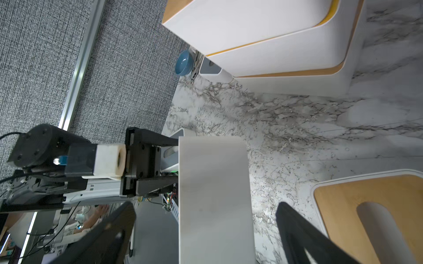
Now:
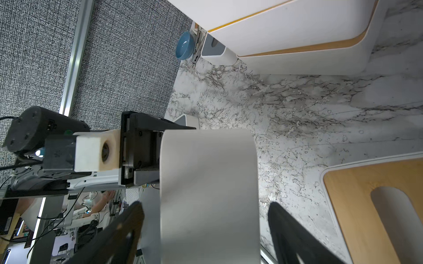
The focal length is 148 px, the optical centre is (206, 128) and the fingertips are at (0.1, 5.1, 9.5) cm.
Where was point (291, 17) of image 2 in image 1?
[277, 50]
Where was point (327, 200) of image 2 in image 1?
[318, 215]
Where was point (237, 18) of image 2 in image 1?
[230, 47]
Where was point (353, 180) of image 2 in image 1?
[341, 195]
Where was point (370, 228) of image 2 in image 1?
[357, 242]
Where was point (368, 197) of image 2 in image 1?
[355, 212]
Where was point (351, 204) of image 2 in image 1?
[340, 218]
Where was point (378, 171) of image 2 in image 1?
[363, 187]
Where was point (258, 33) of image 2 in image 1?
[250, 60]
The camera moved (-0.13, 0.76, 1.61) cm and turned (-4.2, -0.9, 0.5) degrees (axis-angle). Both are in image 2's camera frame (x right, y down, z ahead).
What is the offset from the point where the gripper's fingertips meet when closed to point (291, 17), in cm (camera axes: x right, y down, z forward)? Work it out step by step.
In image 1: (277, 50)
Lens distortion: small, but non-square pixels can throw off triangulation
Depth by eye ≈ 18.4 cm
Right of the camera ≈ 10.6 cm
Down from the camera ≈ -12.8 cm
Offset = (right, down, depth) - fingertips = (10.6, -12.8, 18.4) - (0.1, 5.1, 9.5) = (10.5, -17.9, 8.9) cm
Between the fingers? no
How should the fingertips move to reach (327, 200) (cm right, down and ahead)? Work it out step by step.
In image 1: (318, 215)
Lens distortion: small
Corrected for the turn = (318, 215) rotated by (4.2, 0.9, -0.5) degrees = (318, 201)
Shift in x = 318 - 327 = -9 px, too small to triangulate
Depth by eye ≈ 21.4 cm
Right of the camera ≈ 17.6 cm
Down from the camera ≈ 9.8 cm
Offset = (right, down, depth) - fingertips = (17.6, 9.8, 21.4) - (0.1, 5.1, 9.5) = (17.5, 4.7, 11.9) cm
Between the fingers? no
